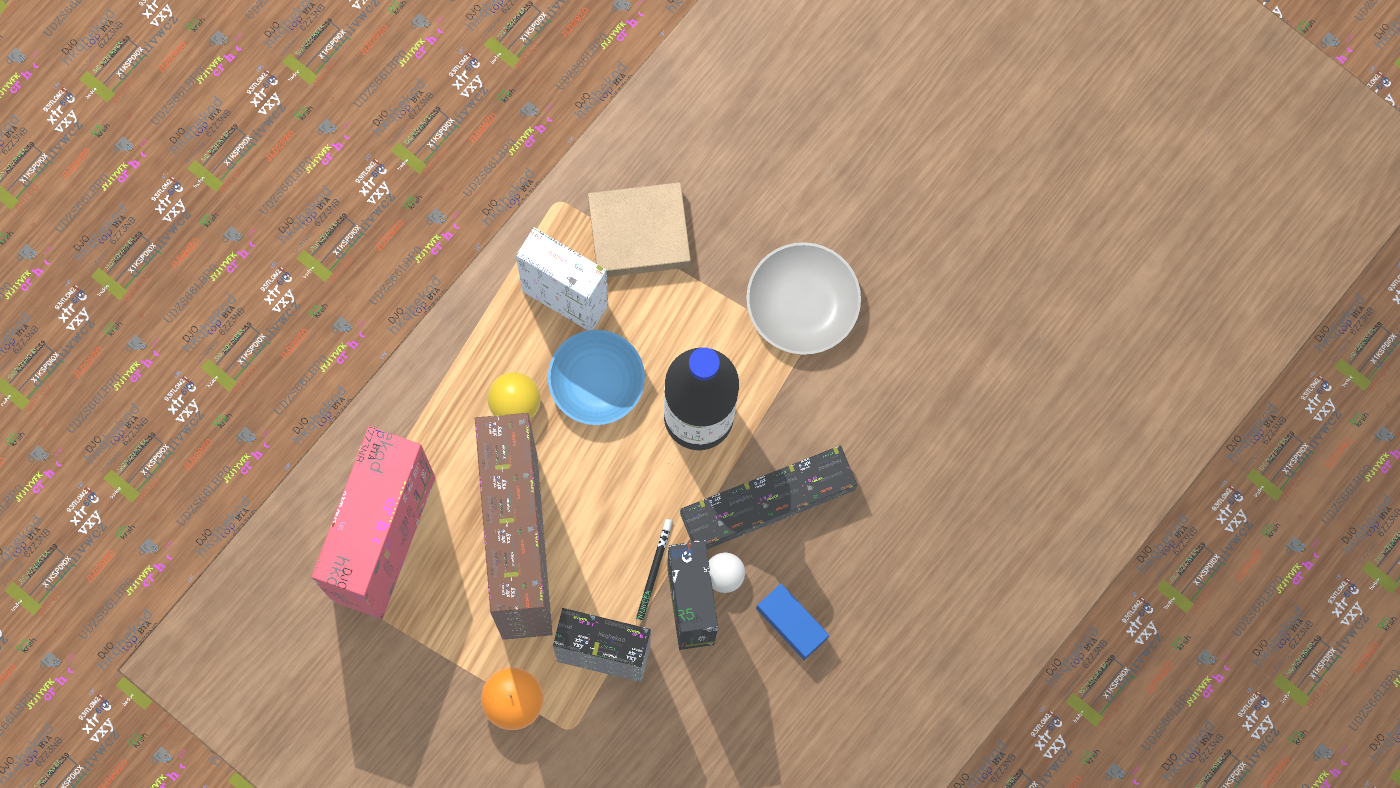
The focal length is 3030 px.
Operator: From the camera, how far is the block at 792,621, in feet? Reply in plain English.
Robot: Its depth is about 10.5 feet.
Operator: Which is further into the scene, the bowl at 803,298 or the spot at 179,343? Reply in plain English.
Robot: The spot at 179,343, it's more distant.
Operator: Give the 3D distance separating the bowl at 803,298 and the block at 792,621. Measure in feet. Reply in plain English.
Robot: That's roughly 1.2 feet.
Operator: How far away from the viewer does the ball at 726,572 sit, in feet? Reply in plain English.
Robot: Maybe 10.5 feet.
Operator: Estimate depth: the spot at 1327,304. Measure in feet. Reply in plain English.
Robot: 10.9 feet.
Operator: What's the distance from my viewpoint to the spot at 451,270, in feet? Reply in plain English.
Robot: Looks like 13.3 feet.
Operator: Along the viewing direction, how far away is the spot at 724,435, in feet? Reply in plain English.
Robot: Roughly 10.6 feet from the viewpoint.
